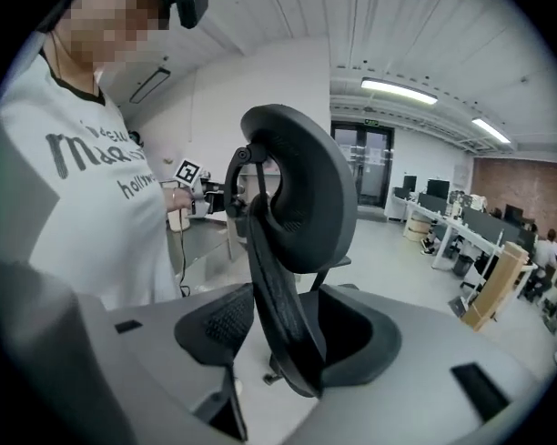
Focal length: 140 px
What's the distance between the point at x=398, y=129 and the point at x=346, y=270 (m)?
approx. 4.07 m
Which one is less deep in the scene, the point at x=358, y=257 or the point at x=398, y=129?
the point at x=358, y=257
Which is further into the scene, the point at x=381, y=153 or the point at x=196, y=141?
the point at x=381, y=153
Report the depth value at the point at x=346, y=270. Give it in m.
approx. 1.62 m
Verify: the point at x=306, y=113 has smaller depth from the camera than the point at x=400, y=175. (Y/N)
Y
What's the distance between the point at x=306, y=113 and the point at x=381, y=153 (m)?
approx. 3.30 m
How far are the point at x=196, y=141 and the point at x=358, y=257 from each other (m)?
approx. 2.98 m
